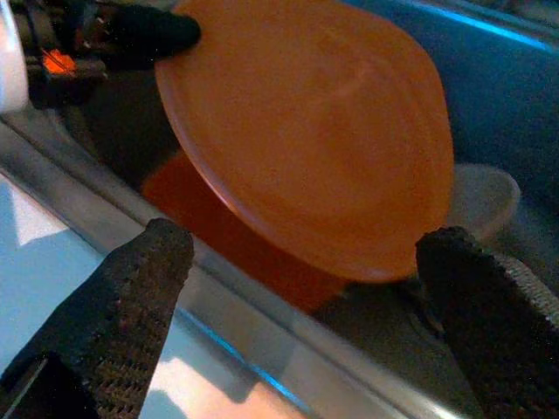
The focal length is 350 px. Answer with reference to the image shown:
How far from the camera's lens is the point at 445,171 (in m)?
0.23

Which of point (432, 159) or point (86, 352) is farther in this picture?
point (432, 159)

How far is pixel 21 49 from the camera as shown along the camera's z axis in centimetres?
14.6

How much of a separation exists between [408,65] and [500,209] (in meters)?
0.14

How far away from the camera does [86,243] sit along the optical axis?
15.5 centimetres

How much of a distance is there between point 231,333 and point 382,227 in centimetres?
11.3

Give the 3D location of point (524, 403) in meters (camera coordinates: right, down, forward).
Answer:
(0.046, 0.035, 0.062)

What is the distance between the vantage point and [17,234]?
6.13 inches

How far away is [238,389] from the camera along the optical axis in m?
0.13

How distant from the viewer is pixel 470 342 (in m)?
0.08

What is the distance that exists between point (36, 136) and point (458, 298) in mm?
210

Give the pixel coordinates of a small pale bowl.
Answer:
[477,197]

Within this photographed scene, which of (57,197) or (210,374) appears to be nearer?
(210,374)

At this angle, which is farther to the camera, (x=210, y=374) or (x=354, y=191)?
(x=354, y=191)

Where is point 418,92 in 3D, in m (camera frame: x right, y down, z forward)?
(0.105, -0.082, 0.248)

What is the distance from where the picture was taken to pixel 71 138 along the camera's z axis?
0.647 feet

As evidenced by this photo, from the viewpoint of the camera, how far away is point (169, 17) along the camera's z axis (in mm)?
202

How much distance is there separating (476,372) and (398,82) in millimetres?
221
